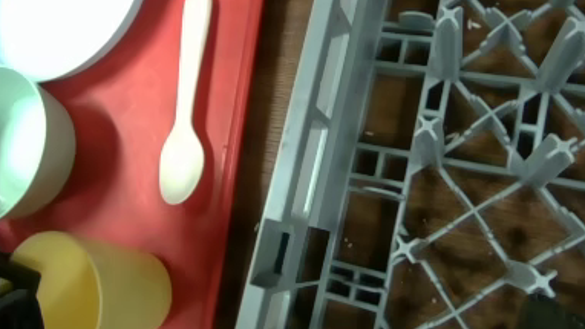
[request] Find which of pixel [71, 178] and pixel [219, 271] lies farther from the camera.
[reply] pixel [71, 178]
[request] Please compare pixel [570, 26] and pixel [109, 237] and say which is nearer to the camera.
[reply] pixel [570, 26]
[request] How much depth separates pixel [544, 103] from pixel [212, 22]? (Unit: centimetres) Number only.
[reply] 8.5
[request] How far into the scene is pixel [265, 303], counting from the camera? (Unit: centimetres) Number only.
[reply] 21.9
